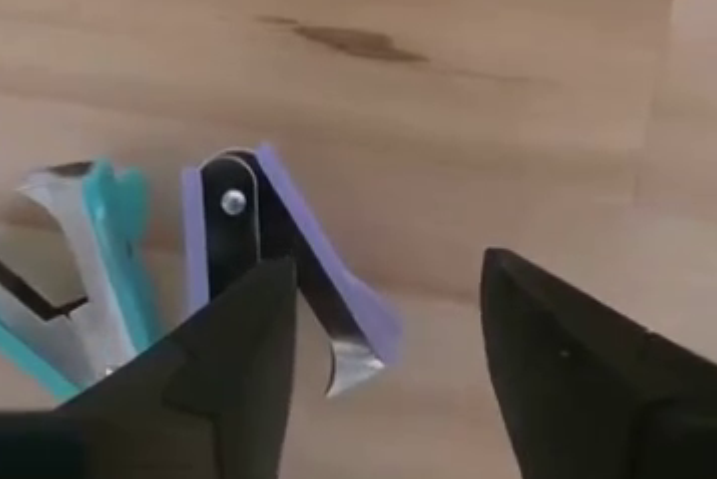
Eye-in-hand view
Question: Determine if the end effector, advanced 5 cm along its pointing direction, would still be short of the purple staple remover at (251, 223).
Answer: No.

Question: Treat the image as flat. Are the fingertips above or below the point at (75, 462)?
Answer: In the image, the fingertips are above the point at (75, 462).

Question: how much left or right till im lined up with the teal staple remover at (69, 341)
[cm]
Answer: Just about 6 cm left.

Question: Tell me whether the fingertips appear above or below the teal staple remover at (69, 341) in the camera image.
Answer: In the camera image, the fingertips are above the teal staple remover at (69, 341).

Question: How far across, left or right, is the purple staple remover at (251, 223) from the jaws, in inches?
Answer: Just about 1 in left.

